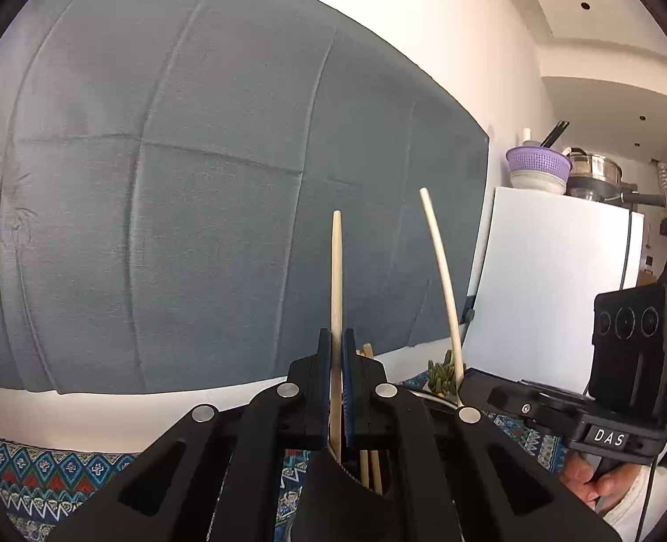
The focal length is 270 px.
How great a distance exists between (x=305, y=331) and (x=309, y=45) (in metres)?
0.427

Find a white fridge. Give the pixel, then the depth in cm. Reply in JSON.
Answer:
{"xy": [551, 283], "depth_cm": 58.3}

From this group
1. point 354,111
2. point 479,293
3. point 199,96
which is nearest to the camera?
point 199,96

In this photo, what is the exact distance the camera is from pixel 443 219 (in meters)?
0.563

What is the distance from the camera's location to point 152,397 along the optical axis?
0.905 feet

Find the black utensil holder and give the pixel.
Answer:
(335,494)

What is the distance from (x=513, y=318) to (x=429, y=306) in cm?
31.6

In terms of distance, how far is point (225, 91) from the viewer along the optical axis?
247 mm

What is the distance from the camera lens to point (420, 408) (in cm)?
7.0

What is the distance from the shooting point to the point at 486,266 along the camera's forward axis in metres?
0.750

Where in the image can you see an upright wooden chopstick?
[335, 265]

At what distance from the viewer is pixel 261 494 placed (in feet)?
0.135

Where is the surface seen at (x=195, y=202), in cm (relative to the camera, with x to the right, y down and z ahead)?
(-15.1, -7.5, 26.5)

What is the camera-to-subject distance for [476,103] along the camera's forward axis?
0.577 meters

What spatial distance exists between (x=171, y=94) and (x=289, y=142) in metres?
0.163

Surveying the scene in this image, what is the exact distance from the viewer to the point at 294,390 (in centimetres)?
7.9

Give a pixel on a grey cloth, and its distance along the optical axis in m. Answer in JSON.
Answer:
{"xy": [202, 202], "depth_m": 0.270}

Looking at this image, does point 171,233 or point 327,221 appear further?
point 327,221

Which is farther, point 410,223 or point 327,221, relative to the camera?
point 410,223

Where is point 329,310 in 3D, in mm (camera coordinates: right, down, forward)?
(-6, 61, 420)

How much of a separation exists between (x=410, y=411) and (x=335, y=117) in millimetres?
379
